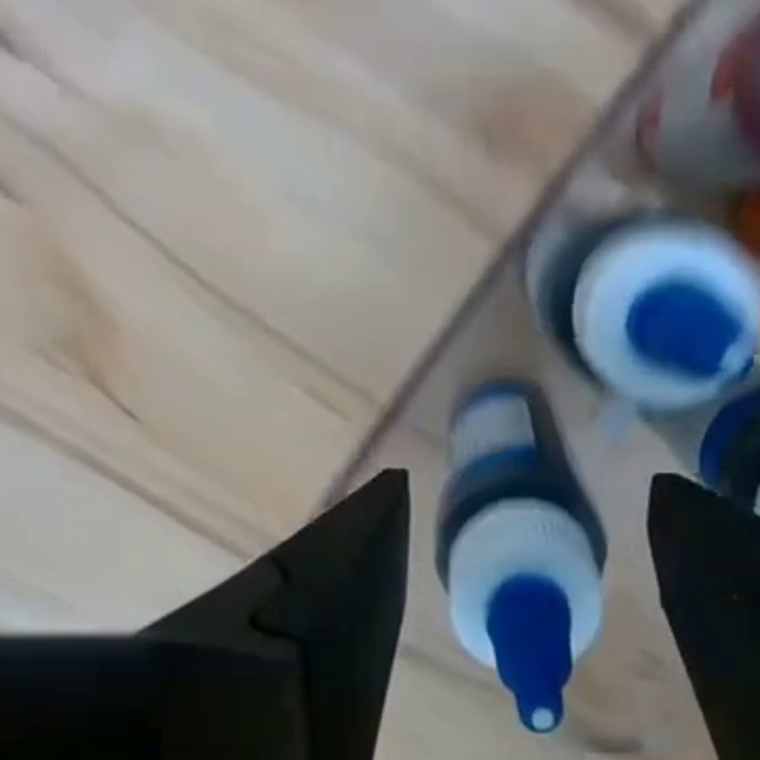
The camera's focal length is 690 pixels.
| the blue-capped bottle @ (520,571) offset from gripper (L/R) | 0.2 cm to the left |
